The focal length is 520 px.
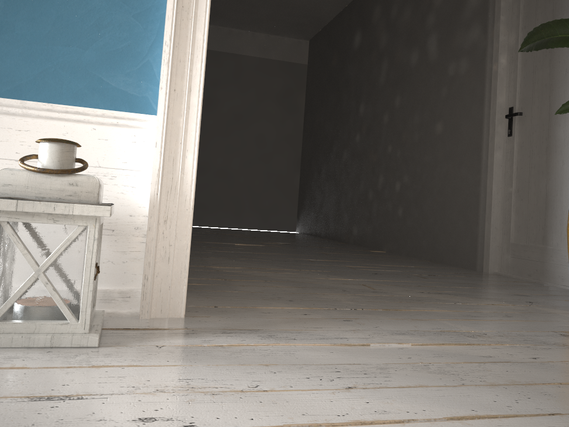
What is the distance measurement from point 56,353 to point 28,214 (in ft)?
1.02

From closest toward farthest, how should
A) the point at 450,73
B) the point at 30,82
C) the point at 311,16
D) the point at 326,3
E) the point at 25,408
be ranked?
the point at 25,408 → the point at 30,82 → the point at 450,73 → the point at 326,3 → the point at 311,16

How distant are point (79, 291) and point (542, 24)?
1672mm

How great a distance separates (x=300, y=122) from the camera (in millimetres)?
7943

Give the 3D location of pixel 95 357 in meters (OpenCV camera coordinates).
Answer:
(-0.40, 0.31, 1.13)

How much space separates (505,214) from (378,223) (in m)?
1.74

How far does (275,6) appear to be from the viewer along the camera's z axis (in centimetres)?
663

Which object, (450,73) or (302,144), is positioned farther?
(302,144)

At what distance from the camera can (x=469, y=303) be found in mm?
2231

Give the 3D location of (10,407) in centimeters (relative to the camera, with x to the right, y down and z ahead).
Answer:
(-43, 31, 84)

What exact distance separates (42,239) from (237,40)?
698cm

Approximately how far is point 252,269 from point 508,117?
2.10 m

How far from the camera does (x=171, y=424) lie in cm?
82

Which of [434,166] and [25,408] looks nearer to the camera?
[25,408]

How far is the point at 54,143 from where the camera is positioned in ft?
4.10

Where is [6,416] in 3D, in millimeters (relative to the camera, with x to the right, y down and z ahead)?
(-421, 306, 806)

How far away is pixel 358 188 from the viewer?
5.79 metres

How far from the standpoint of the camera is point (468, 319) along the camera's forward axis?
6.15ft

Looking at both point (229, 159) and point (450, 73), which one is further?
point (229, 159)

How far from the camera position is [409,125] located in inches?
187

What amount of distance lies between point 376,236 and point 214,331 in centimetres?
403

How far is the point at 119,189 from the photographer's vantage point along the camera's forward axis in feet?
5.02

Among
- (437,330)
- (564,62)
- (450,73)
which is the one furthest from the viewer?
(450,73)
